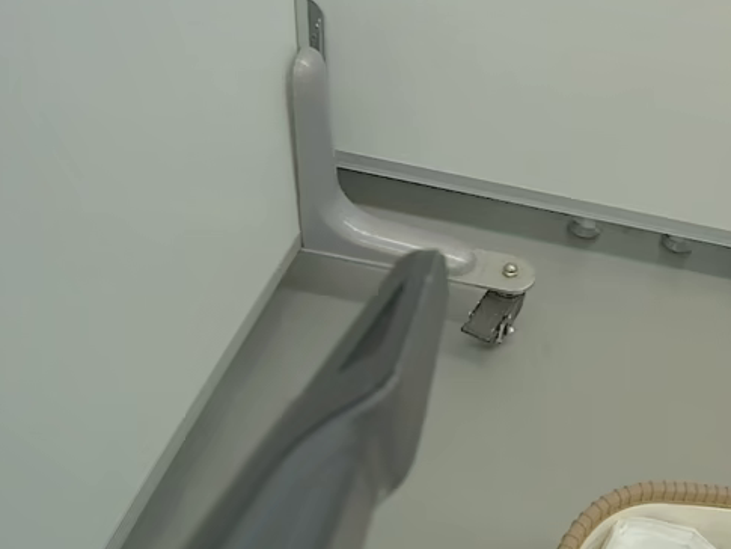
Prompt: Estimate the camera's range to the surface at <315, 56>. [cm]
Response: 57.0cm

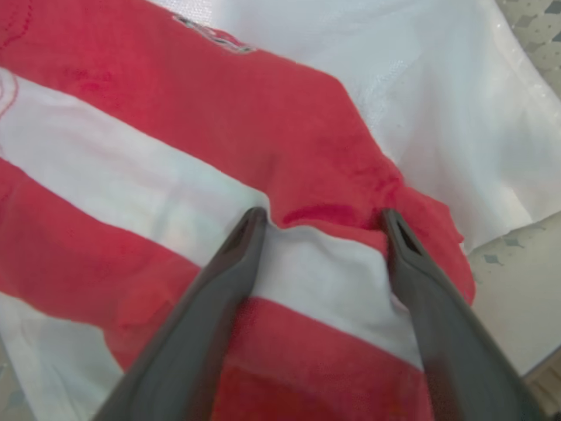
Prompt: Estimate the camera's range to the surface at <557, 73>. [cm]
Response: 10.9cm

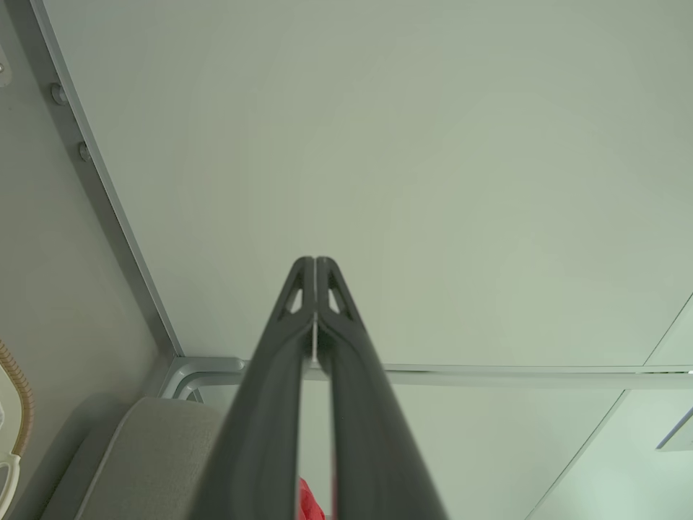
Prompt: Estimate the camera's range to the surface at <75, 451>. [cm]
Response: 59.5cm

